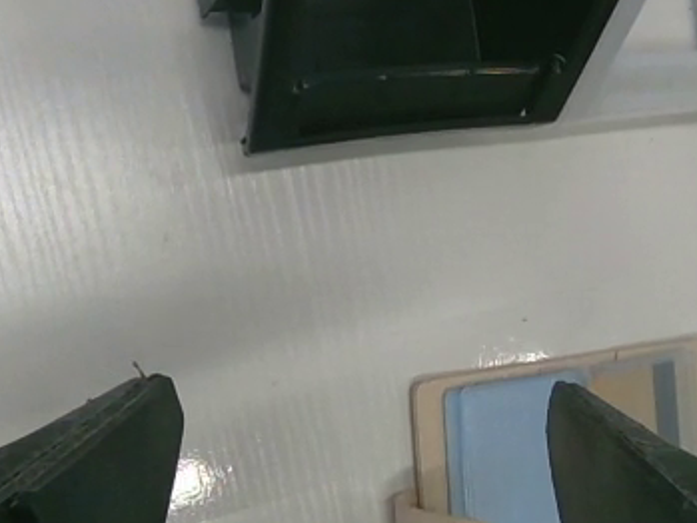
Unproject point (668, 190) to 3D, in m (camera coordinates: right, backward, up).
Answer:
(0.146, -0.351, 0.032)

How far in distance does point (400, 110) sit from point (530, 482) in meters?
0.16

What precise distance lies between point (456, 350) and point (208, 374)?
98mm

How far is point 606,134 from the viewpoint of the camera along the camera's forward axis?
33.9cm

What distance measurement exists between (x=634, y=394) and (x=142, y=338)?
212mm

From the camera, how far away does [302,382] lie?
28.3 cm

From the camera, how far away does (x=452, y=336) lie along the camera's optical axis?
30.7 cm

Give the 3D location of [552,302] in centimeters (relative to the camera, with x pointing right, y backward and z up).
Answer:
(8.6, -32.6, -1.7)

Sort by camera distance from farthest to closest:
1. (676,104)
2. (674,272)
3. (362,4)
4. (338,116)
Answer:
1. (674,272)
2. (676,104)
3. (362,4)
4. (338,116)

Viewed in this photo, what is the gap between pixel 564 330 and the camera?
32.8 cm

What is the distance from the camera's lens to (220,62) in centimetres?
27.5

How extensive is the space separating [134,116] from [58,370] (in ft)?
0.28

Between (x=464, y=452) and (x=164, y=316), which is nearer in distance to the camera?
(x=164, y=316)

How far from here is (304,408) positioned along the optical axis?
0.28 meters

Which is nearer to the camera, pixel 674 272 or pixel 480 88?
pixel 480 88

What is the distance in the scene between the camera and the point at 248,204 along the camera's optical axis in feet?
0.91

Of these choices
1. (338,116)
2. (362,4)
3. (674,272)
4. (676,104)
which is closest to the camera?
(338,116)

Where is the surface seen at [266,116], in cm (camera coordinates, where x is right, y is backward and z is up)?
(-2.4, -23.9, 4.3)

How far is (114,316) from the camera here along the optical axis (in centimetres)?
25.9

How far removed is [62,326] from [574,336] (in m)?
0.20

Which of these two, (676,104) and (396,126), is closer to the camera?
(396,126)

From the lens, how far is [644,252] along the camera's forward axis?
0.35 m

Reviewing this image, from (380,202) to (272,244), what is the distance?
0.148ft
